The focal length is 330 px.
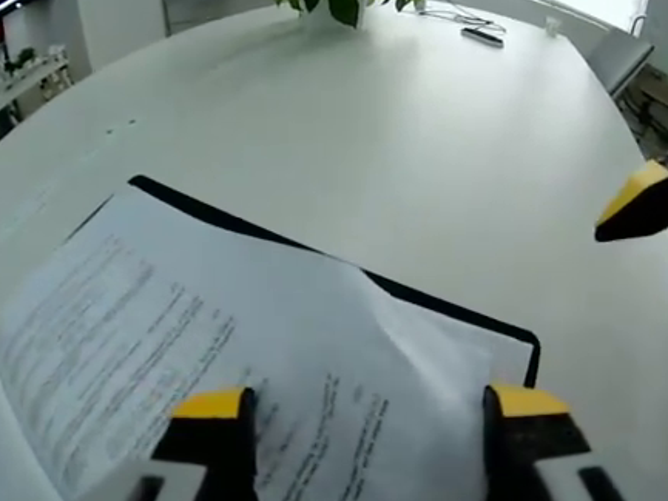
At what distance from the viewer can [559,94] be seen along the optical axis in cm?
37.4

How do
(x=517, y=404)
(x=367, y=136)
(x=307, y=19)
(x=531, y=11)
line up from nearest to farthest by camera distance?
1. (x=517, y=404)
2. (x=367, y=136)
3. (x=307, y=19)
4. (x=531, y=11)

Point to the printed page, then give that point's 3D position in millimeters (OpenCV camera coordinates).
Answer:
(181,335), at (-75, 41, 142)

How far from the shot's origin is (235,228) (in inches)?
7.69

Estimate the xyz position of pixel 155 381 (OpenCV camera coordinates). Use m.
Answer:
(-0.084, 0.060, 0.126)

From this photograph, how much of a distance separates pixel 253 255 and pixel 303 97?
223 mm

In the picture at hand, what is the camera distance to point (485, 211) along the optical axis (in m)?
0.20

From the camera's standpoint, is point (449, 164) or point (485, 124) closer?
point (449, 164)

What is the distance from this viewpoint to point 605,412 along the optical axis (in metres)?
0.11

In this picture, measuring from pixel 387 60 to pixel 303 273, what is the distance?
1.298ft

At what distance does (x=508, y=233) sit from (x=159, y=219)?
9.15 inches

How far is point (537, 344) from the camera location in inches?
5.43

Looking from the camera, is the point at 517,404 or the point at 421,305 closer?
the point at 517,404

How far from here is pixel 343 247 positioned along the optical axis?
18.5 centimetres

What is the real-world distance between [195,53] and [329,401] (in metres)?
0.68

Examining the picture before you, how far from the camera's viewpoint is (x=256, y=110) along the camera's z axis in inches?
12.10

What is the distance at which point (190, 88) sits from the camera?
0.38 meters

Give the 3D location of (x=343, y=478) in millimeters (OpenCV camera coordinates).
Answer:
(1, 84, 99)
